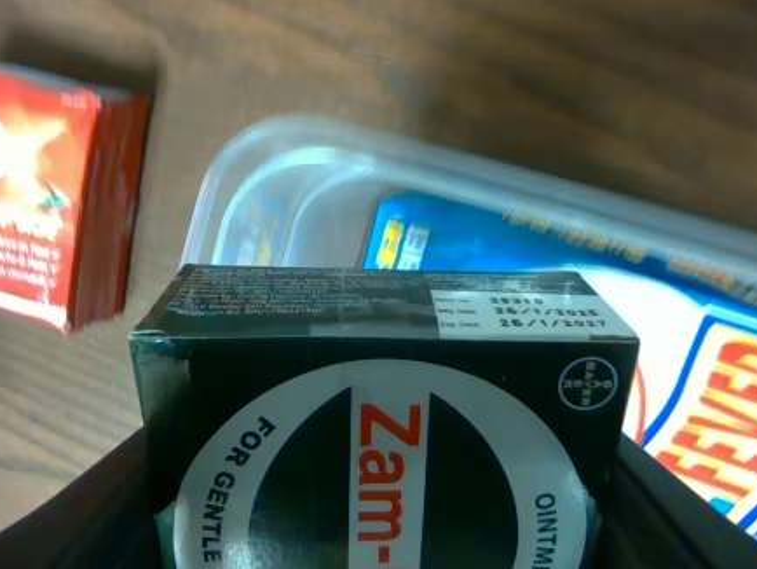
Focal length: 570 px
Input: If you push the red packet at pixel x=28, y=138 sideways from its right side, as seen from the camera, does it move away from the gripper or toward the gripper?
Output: Away from the gripper
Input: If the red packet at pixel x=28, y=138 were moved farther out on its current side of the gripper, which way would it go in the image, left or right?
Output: Left
